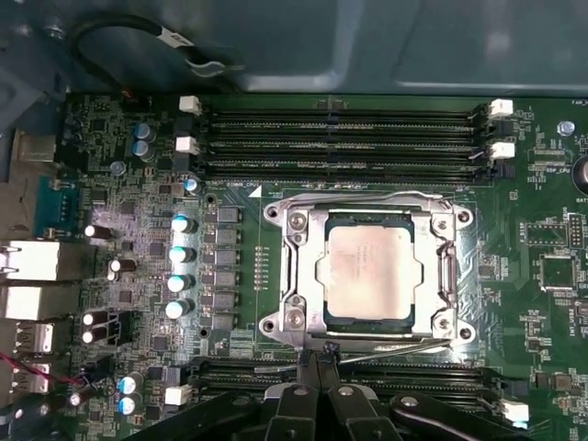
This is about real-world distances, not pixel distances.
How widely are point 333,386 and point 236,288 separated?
76 mm

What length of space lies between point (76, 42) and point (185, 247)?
96 millimetres

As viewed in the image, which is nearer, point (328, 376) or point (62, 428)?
point (328, 376)

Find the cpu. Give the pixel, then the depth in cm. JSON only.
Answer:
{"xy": [369, 274], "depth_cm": 17.1}

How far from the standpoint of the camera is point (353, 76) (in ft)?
0.579

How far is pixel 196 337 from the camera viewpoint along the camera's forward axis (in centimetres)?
17.9

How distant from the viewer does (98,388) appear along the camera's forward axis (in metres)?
0.178

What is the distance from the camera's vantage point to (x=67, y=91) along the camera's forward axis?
192mm

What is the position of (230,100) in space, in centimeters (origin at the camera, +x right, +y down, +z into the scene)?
(-3.3, -6.6, 19.1)

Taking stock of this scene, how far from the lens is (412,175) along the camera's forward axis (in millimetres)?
181

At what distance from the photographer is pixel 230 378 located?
6.84 inches

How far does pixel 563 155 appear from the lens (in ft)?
0.596

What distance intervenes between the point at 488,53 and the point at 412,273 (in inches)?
4.00

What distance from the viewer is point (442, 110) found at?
184mm

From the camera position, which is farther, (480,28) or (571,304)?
(571,304)

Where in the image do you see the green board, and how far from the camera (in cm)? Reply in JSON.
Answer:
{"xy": [111, 156], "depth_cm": 19.1}

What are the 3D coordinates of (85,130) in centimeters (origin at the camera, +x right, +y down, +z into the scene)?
(-11.1, -5.1, 19.4)

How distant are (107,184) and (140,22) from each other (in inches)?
3.37

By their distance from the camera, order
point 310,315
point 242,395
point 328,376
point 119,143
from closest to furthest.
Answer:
point 242,395
point 328,376
point 310,315
point 119,143
